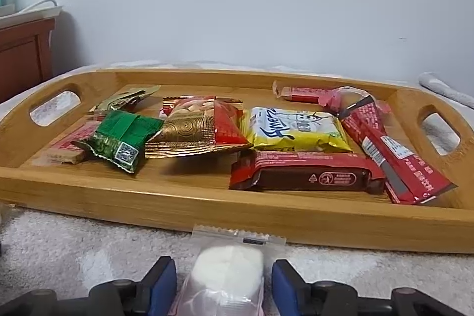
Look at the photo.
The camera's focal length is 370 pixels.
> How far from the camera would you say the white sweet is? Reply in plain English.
The white sweet has a depth from the camera of 0.140 meters.
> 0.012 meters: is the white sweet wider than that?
yes
